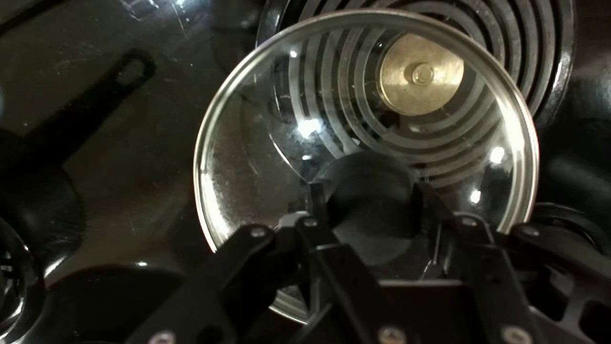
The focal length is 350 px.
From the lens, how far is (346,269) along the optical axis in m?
0.09

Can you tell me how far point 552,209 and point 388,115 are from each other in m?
0.17

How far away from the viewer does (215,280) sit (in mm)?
94

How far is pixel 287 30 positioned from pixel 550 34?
184 millimetres

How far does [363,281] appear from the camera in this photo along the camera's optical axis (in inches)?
3.47

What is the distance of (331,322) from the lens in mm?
83

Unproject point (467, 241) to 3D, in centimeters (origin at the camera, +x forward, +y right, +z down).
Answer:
(11.1, 5.0, 2.2)

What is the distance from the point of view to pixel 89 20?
0.24m

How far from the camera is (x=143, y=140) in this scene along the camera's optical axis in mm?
275

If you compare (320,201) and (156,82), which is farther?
(156,82)

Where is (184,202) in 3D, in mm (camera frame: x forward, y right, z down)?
(296, -104, 25)

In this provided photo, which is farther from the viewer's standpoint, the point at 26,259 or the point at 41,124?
the point at 26,259

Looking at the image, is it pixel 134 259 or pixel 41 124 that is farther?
pixel 134 259

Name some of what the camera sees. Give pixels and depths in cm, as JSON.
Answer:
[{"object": "lid", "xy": [257, 143], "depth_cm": 27.5}, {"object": "coil burner", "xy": [520, 43], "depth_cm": 24.8}]

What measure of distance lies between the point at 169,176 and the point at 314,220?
198mm

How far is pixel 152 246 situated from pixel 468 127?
280 millimetres

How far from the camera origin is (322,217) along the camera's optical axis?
0.13m

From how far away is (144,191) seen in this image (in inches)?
11.46
